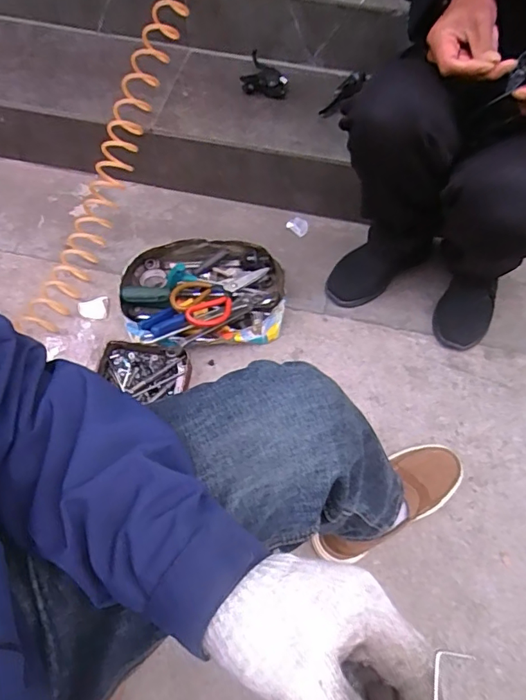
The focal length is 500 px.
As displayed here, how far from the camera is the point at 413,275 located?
104.1 centimetres

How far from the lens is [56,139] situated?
113.1 centimetres

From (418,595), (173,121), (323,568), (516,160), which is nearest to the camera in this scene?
(323,568)

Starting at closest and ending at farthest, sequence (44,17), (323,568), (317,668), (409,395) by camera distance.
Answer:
(317,668)
(323,568)
(409,395)
(44,17)

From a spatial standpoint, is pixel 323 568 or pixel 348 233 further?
pixel 348 233

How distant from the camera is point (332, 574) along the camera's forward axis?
275 millimetres

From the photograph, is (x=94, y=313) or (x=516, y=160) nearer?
(x=516, y=160)

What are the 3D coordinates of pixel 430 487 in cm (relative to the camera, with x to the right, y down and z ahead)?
(26.3, 21.7, 78.5)

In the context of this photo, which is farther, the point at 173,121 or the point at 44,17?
the point at 44,17

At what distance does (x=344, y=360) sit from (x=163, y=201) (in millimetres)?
552

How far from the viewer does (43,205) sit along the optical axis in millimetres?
1134

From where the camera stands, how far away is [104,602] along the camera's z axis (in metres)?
0.322

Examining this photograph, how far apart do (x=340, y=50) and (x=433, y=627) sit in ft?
3.508

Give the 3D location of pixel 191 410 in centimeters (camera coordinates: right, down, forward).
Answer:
(-5.5, 4.7, 38.7)

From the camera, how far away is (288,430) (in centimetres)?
35.7

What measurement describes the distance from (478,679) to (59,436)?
737 millimetres

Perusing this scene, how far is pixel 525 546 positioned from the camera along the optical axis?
79.5cm

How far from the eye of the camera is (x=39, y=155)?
1.184 meters

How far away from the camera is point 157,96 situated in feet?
3.396

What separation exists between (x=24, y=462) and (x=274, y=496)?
0.556 ft

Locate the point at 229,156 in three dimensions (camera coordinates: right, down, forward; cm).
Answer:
(-6.8, -39.6, 102.1)

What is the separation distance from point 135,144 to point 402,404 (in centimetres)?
73.2

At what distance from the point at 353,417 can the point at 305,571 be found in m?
0.156
